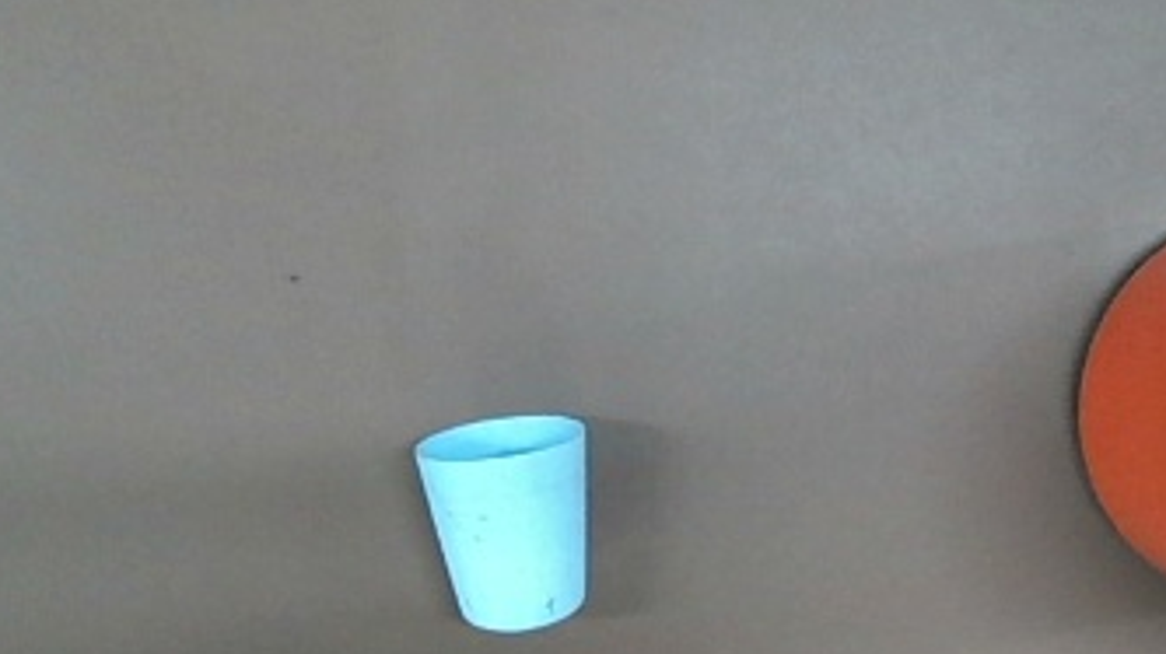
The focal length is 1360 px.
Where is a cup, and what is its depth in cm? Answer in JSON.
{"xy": [509, 477], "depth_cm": 57.5}
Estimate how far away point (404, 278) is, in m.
0.632
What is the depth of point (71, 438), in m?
0.643
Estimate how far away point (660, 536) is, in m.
0.648
